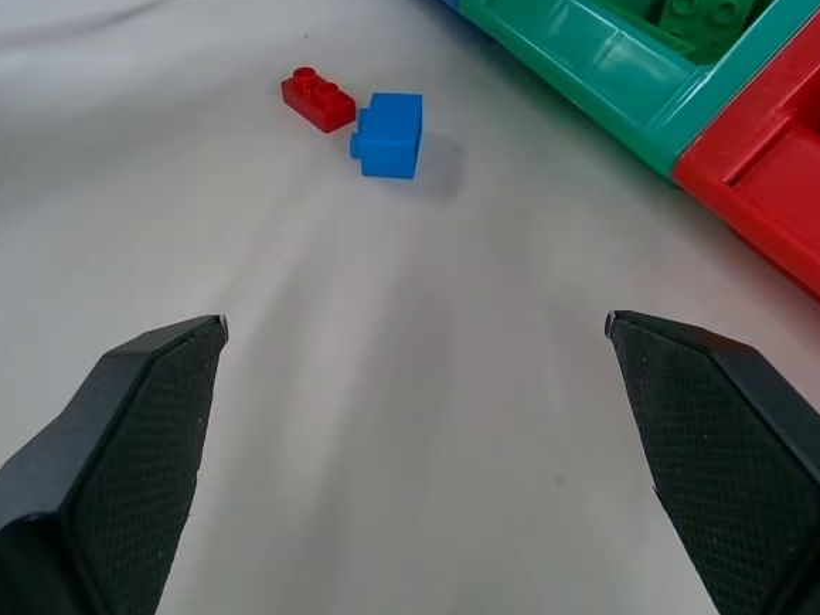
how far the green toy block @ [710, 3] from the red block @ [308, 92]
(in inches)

6.8 inches.

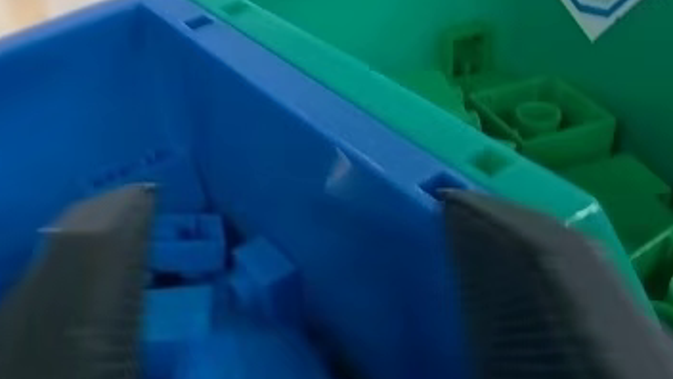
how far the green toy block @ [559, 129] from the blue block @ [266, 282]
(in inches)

5.3 inches.

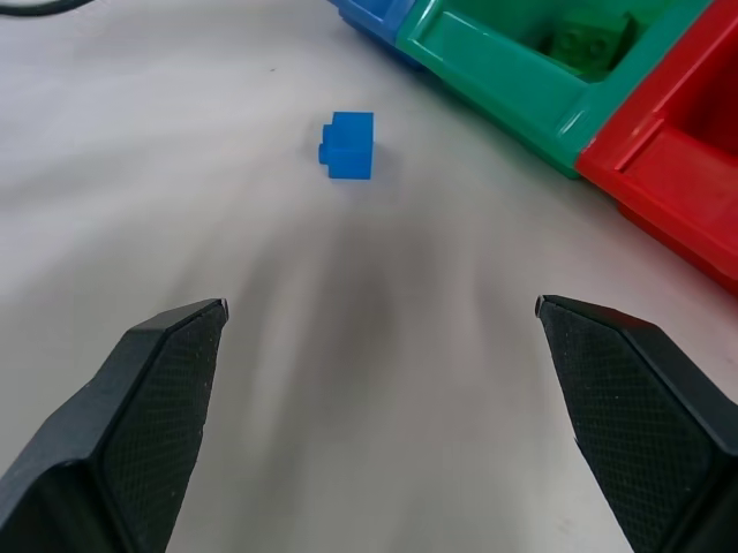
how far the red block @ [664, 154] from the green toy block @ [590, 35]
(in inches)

4.6 inches.

